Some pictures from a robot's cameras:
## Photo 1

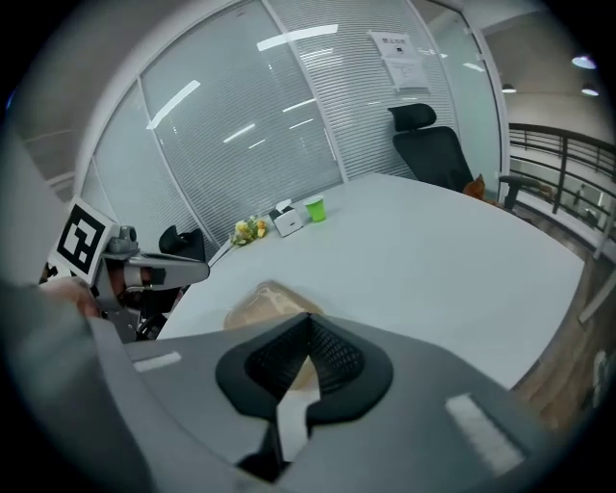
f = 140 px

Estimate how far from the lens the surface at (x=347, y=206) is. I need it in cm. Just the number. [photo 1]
51.9
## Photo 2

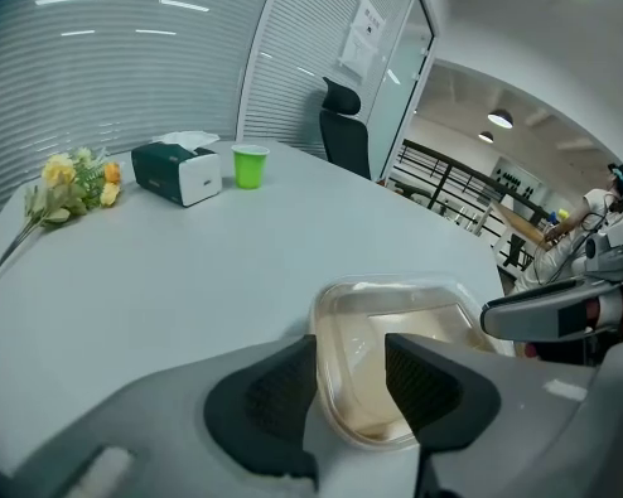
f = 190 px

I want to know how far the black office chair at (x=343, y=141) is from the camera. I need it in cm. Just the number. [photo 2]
89.5
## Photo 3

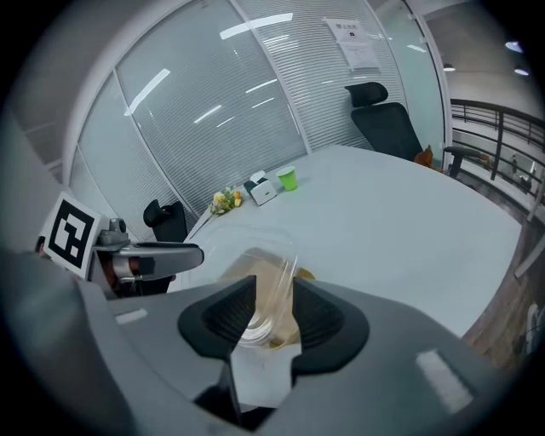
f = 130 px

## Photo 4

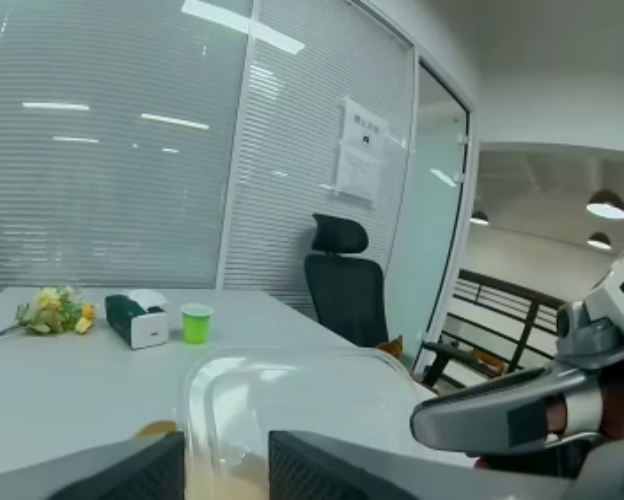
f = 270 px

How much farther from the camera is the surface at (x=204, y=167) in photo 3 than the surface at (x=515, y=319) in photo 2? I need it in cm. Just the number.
76.6
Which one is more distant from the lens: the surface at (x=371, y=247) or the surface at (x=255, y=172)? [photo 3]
surface at (x=255, y=172)
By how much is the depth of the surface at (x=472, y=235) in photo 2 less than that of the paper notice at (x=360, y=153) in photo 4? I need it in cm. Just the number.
101.2
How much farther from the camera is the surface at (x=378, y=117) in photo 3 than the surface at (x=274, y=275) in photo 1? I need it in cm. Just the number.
20.8
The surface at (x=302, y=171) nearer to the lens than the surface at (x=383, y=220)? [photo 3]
No.
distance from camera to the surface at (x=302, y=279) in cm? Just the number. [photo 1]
29.0
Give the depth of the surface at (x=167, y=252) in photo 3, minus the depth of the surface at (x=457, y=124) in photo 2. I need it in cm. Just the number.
-251.3
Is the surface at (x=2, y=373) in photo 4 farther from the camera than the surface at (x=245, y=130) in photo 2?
No.
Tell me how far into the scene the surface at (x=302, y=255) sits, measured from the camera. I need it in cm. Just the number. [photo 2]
25.0
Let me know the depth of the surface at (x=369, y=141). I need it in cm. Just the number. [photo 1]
76.7
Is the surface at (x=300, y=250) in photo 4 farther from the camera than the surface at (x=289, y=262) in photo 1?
Yes.
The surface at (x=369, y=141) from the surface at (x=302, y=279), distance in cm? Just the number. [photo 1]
94.3
